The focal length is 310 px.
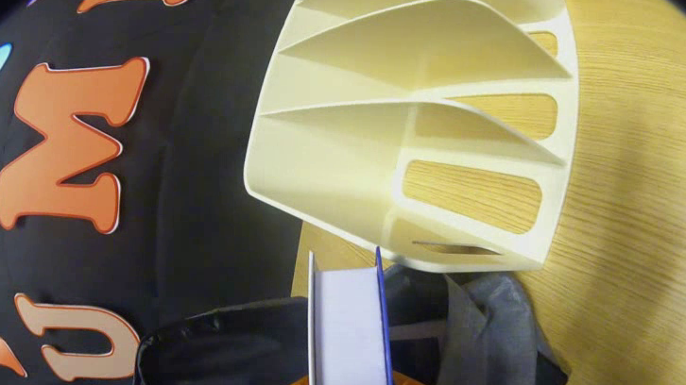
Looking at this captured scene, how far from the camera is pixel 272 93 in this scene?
0.296 m

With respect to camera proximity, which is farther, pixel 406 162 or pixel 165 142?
pixel 165 142

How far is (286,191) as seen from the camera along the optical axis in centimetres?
31.6

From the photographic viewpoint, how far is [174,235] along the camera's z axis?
559mm

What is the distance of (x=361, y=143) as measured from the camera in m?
0.358

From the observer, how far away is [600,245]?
0.180m

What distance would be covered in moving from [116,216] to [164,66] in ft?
1.202

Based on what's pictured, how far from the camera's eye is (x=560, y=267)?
8.19 inches

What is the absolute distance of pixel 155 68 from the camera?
0.490 meters

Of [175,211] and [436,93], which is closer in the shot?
[436,93]

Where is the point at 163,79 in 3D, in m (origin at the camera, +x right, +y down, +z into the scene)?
(-0.361, -0.291, 0.506)

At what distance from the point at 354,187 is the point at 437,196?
100 millimetres

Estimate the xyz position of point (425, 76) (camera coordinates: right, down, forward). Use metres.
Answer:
(0.097, -0.163, 0.331)

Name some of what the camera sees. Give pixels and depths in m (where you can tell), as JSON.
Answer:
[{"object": "bookshelf", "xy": [425, 93], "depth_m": 0.368}, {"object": "schoolbag", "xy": [209, 376]}]

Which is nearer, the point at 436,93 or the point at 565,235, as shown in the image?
the point at 565,235

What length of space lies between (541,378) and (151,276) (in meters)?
0.697

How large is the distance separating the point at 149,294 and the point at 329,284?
629 millimetres

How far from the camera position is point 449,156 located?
13.18 inches
